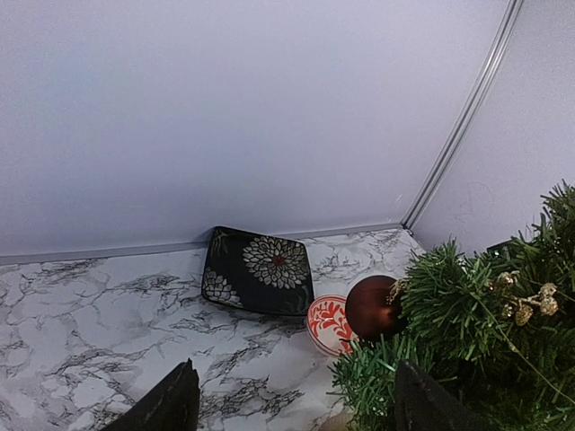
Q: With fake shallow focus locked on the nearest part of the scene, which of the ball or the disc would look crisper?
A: the ball
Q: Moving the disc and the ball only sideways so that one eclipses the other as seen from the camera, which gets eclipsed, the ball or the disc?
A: the disc
